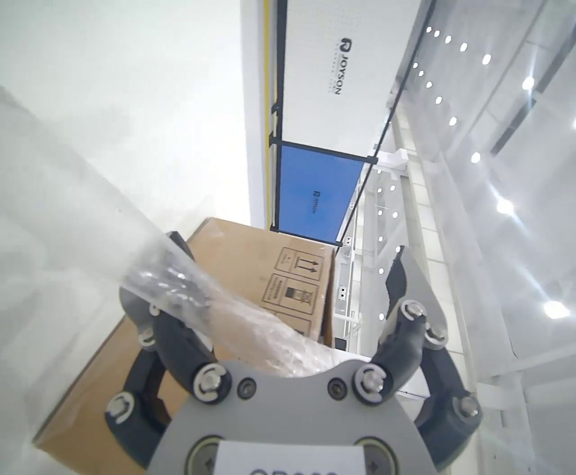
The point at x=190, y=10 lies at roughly 16 centimetres from the camera.
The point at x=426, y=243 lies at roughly 583 centimetres from the camera.
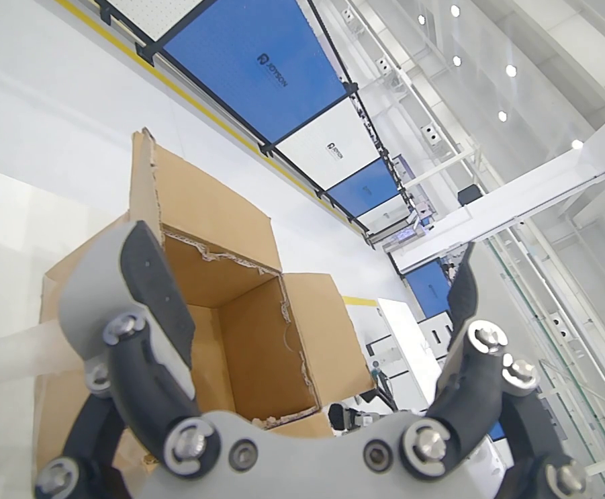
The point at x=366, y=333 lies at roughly 339 centimetres from the camera.
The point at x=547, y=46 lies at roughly 482 centimetres from the camera.
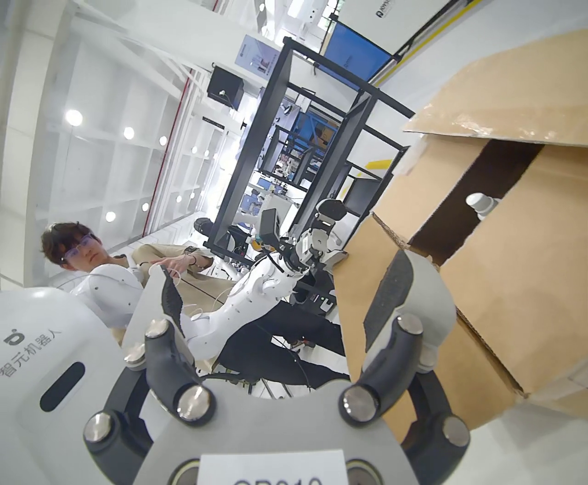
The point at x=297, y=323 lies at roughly 108 centimetres from the camera.
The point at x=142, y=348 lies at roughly 8 centimetres from the camera.
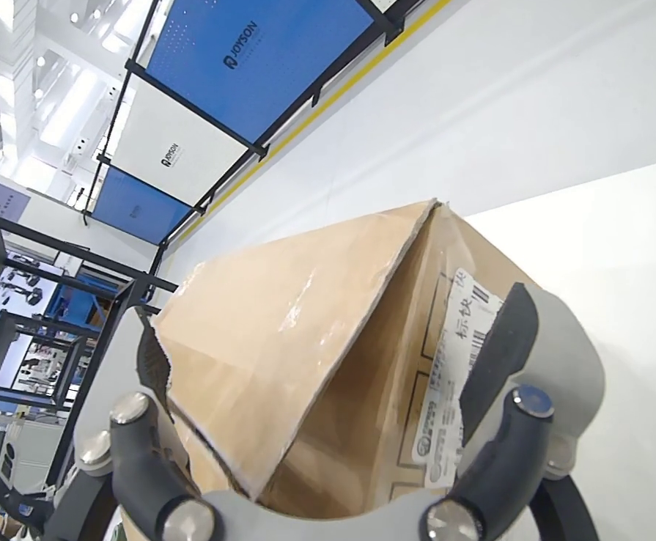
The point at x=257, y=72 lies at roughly 233 centimetres from the camera.
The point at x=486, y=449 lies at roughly 7 centimetres from the camera.
